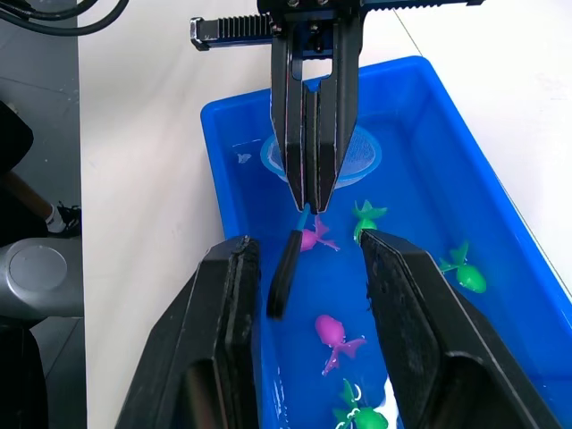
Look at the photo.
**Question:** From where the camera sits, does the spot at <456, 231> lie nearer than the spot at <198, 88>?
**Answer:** yep

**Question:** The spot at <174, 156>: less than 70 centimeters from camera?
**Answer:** yep

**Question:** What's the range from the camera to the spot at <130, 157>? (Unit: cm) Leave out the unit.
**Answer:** 33.4

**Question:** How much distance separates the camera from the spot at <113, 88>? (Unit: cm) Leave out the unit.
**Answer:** 37.6

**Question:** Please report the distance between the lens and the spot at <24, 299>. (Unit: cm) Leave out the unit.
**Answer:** 35.4

